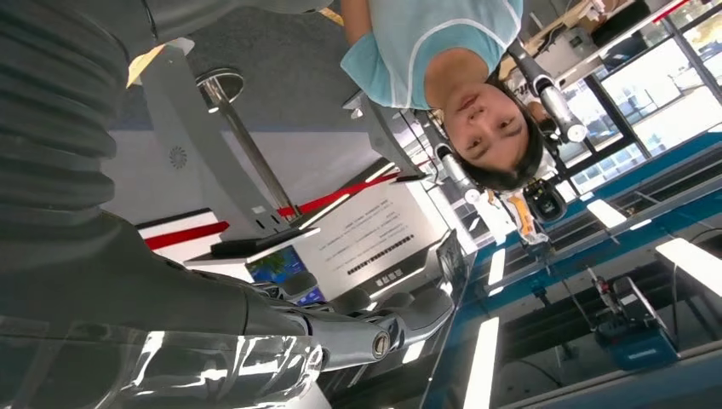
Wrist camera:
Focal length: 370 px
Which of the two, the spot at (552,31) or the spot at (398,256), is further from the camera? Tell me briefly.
The spot at (398,256), by depth.
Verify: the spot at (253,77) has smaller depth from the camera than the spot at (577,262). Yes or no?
Yes
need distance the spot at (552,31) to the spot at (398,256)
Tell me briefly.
About 4.64 m.
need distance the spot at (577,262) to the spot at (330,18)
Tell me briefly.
About 2.96 m apart.
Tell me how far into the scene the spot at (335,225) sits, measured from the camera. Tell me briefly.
Looks like 6.80 m.
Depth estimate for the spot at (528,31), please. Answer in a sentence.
That's 2.19 m.
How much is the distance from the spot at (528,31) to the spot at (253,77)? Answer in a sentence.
My estimate is 1.67 m.
